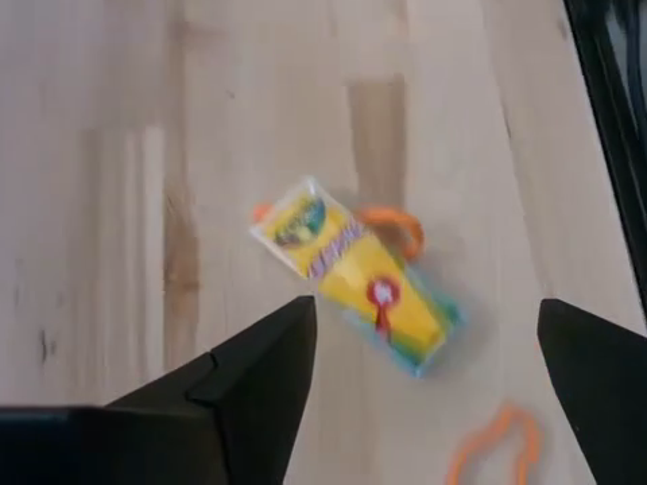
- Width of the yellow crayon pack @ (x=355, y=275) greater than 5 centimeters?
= no
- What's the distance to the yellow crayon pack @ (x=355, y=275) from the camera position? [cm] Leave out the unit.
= 19.2
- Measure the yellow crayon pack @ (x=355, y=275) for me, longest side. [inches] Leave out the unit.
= 3.8
